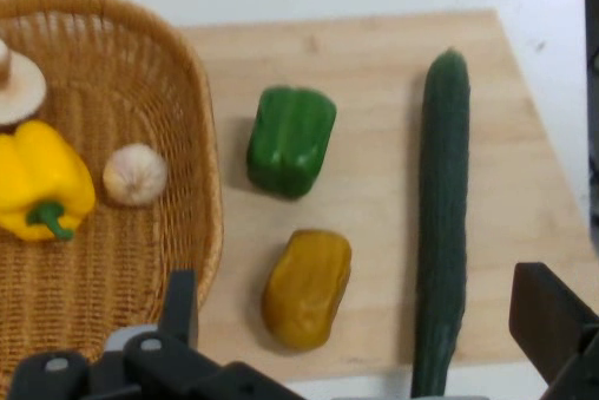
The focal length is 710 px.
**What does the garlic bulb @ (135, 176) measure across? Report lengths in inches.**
Maybe 1.8 inches.

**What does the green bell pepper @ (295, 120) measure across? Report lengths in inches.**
Maybe 2.3 inches.

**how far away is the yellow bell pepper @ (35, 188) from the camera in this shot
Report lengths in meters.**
Roughly 0.498 meters from the viewpoint.

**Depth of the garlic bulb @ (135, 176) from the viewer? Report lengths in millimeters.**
The depth is 534 millimeters.

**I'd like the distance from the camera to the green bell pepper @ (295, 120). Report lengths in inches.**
The green bell pepper @ (295, 120) sits about 21.8 inches away.

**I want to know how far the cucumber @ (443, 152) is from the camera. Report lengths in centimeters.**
It's about 57.1 centimeters away.

